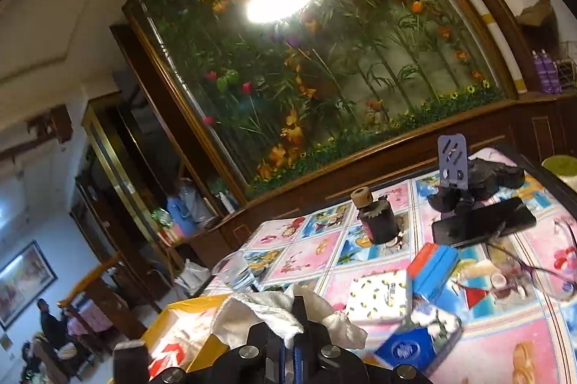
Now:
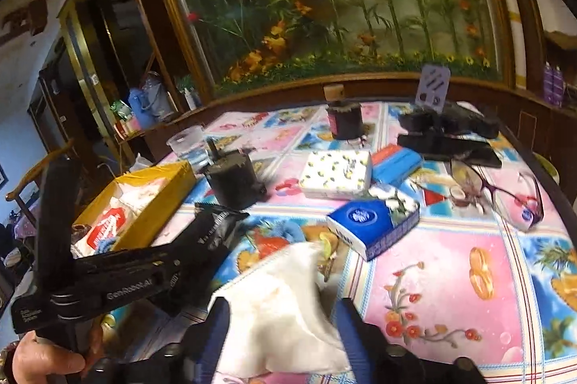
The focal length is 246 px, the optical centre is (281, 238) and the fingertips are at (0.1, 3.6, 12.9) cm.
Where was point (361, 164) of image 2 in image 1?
[401, 287]
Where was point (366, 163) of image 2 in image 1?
[405, 285]
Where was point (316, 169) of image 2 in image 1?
[358, 300]
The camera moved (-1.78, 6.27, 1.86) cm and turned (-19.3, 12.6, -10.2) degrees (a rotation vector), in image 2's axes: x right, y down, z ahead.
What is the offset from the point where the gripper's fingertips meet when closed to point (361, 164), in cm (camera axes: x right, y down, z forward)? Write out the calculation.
Same point in image 1: (401, 287)
Lens distortion: too large to triangulate
Depth ~ 24.1 cm
Right of the camera ~ 8.4 cm
Down from the camera ~ -7.8 cm
From the fingertips = (right, down, depth) - fingertips = (8.4, -7.8, 24.1) - (0.1, 3.6, 12.9) = (8.3, -11.4, 11.2) cm
Between the fingers? no
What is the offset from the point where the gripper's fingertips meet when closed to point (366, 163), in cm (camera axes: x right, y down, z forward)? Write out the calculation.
Same point in image 1: (405, 285)
Lens distortion: too large to triangulate
Depth ~ 23.9 cm
Right of the camera ~ 8.9 cm
Down from the camera ~ -7.8 cm
From the fingertips = (right, down, depth) - fingertips = (8.9, -7.8, 23.9) - (0.1, 3.6, 12.9) = (8.8, -11.4, 11.0) cm
Between the fingers? no
